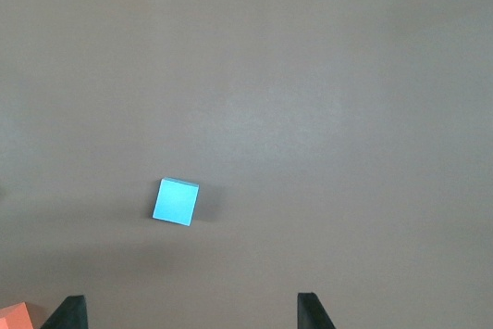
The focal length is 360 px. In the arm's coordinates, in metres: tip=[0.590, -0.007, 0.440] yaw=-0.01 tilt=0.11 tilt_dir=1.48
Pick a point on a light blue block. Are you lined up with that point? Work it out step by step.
Light blue block: at (176, 198)
Spot straight below the gripper: (205, 201)
Offset right in the picture ~ -0.044 m
Offset up in the picture ~ 0.012 m
Picture right, in the arm's axes = (cos(yaw), sin(yaw)) = (cos(-0.01), sin(-0.01)) = (1.000, -0.010)
Picture up, in the arm's axes = (-sin(yaw), cos(yaw)) = (0.010, 1.000)
Move = offset right * picture right + offset up * picture up = -0.044 * (1.000, -0.010) + 0.012 * (0.010, 1.000) = (-0.044, 0.012) m
New position = tip + move = (0.590, -0.007) + (-0.044, 0.012) = (0.546, 0.005) m
Length of the move = sqrt((-0.044)**2 + 0.012**2) = 0.046 m
Lined up (within 0.02 m)? 0.046 >= 0.02, so no
